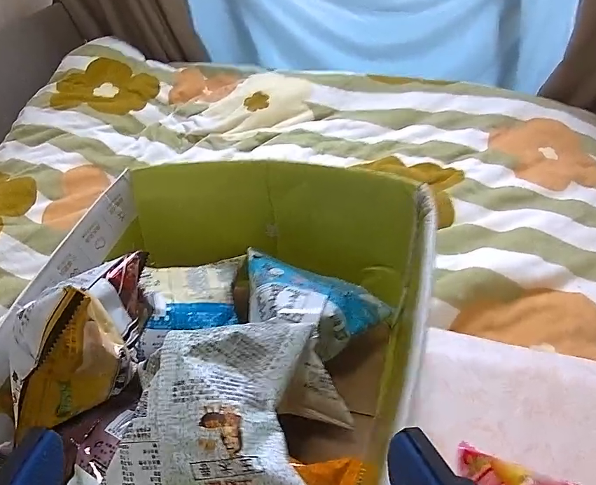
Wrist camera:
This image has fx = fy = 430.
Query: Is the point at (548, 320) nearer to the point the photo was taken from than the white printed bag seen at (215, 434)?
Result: no
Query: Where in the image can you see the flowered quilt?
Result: (537, 202)
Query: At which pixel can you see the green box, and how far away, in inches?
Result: (278, 216), 13.9 inches
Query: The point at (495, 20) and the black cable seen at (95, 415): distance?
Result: I don't see a black cable.
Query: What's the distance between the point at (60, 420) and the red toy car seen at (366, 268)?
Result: I can't spot any red toy car.
